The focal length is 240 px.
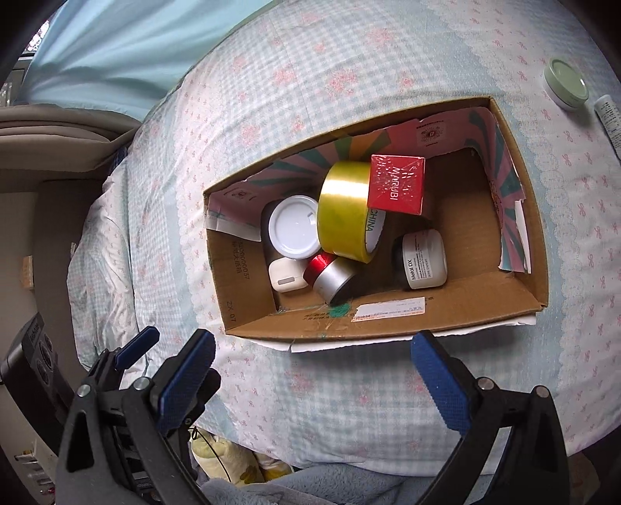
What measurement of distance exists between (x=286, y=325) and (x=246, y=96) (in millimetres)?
389

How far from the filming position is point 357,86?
24.3 cm

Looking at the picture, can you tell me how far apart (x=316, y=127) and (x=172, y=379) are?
31.3 centimetres

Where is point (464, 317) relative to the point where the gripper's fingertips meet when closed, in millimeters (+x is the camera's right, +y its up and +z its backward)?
(110, -1, -16)

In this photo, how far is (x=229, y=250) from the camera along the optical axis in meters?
0.277

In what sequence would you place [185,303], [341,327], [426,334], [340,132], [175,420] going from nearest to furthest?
[175,420], [426,334], [340,132], [341,327], [185,303]

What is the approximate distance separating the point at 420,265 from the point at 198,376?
185 mm

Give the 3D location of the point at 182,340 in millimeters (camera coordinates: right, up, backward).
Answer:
(-308, -178, -487)

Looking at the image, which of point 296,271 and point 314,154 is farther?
point 296,271

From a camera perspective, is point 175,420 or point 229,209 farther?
point 229,209

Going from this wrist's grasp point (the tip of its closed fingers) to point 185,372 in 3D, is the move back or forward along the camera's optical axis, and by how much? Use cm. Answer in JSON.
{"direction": "back", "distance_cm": 5.1}

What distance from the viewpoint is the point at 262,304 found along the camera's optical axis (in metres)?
0.302

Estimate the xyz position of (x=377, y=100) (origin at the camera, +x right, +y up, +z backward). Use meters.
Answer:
(0.081, 0.205, -0.234)

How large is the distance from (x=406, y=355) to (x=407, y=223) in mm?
151

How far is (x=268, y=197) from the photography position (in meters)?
0.296

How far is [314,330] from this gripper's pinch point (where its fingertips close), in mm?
80

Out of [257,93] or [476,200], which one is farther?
[257,93]

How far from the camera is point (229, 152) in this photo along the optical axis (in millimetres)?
360

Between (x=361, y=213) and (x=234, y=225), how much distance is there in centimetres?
17.0

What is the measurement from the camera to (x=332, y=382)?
0.978 ft

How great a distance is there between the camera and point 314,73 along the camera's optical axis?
0.878 ft

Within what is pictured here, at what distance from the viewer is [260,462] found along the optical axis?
0.490 metres

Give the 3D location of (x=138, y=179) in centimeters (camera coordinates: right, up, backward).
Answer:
(-54.9, 27.4, -57.1)

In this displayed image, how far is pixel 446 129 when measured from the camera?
6.29 inches

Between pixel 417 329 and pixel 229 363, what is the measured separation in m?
0.361

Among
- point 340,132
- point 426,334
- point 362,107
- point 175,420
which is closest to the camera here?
point 175,420

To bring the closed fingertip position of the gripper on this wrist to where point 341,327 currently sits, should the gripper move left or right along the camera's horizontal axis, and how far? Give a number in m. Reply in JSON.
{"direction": "right", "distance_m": 0.025}
